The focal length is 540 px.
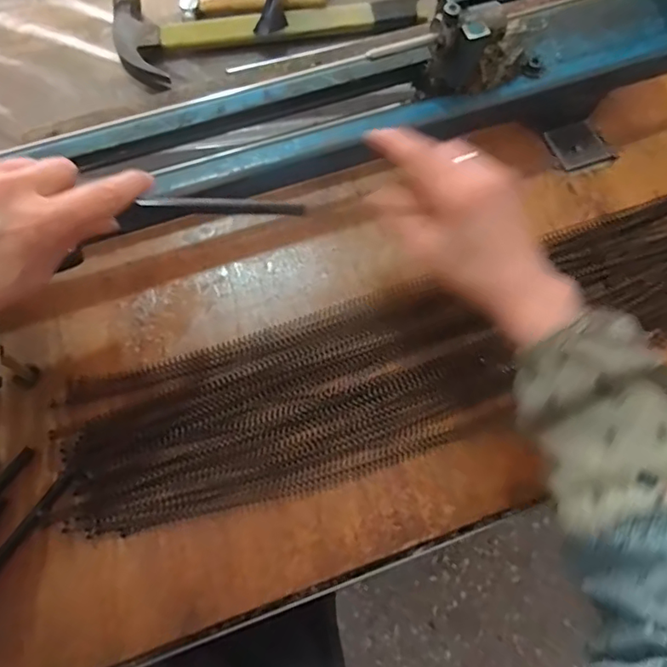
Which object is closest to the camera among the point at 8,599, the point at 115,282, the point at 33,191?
the point at 33,191

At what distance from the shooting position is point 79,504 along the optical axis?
1.395ft

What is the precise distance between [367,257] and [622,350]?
9.25 inches

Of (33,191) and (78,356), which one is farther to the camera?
(78,356)

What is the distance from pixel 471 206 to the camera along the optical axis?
32.3cm

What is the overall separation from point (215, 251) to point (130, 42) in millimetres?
235

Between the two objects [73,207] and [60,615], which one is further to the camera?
[60,615]

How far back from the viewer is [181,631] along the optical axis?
1.365 ft

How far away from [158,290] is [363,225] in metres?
0.194

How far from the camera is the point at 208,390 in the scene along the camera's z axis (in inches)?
17.59

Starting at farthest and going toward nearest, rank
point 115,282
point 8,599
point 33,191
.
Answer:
point 115,282, point 8,599, point 33,191

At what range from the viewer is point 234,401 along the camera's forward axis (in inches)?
17.54

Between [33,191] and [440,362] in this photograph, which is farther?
[440,362]

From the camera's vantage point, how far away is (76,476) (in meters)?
0.426

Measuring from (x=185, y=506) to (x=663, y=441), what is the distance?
12.63 inches

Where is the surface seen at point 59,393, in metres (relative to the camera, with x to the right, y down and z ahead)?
(-0.222, 0.046, 0.439)

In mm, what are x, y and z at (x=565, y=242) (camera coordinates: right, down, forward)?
(207, -85, 493)

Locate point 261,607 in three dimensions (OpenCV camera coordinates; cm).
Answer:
(-5.4, 19.2, 42.3)

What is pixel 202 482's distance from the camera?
17.07 inches

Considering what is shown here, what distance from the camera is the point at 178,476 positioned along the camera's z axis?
0.431 m

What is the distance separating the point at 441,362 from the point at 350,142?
196 mm

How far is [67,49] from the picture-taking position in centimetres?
51.4

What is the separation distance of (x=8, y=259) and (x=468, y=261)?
250 millimetres
